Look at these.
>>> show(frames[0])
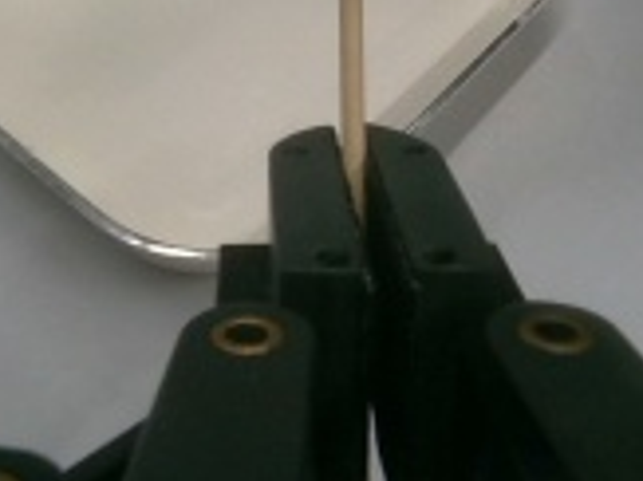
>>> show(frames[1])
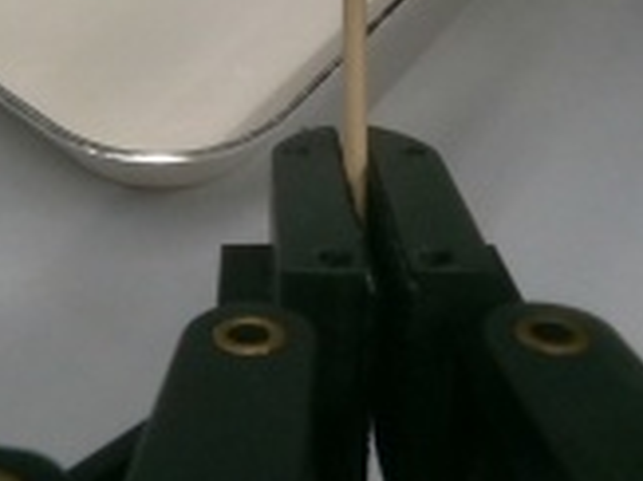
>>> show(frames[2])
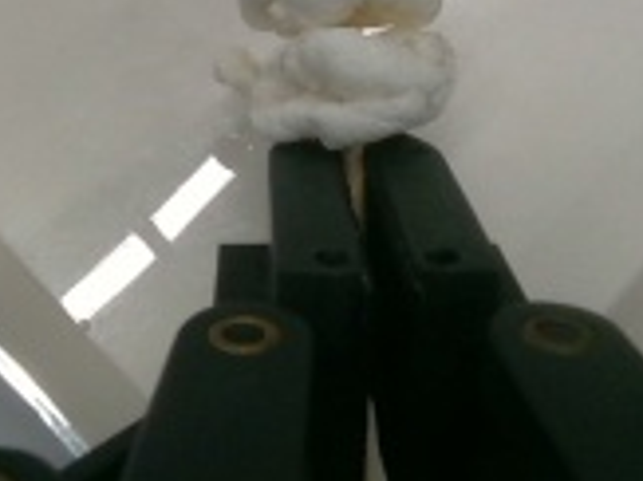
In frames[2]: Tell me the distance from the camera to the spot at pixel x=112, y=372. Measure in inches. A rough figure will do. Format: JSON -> {"value_in": 4}
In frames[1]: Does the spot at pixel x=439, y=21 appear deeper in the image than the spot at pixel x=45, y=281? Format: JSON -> {"value": true}
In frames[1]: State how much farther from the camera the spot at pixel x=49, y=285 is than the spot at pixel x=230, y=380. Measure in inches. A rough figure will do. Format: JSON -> {"value_in": 3}
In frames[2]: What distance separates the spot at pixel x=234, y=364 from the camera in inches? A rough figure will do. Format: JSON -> {"value_in": 3}
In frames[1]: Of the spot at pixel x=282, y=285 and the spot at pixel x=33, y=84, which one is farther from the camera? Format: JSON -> {"value": "spot at pixel x=33, y=84"}
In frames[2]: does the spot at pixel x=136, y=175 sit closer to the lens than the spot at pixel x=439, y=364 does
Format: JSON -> {"value": false}
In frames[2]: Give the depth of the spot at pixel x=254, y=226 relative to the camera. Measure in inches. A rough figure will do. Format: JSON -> {"value_in": 4}
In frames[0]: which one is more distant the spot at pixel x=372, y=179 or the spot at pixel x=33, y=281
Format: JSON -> {"value": "spot at pixel x=33, y=281"}
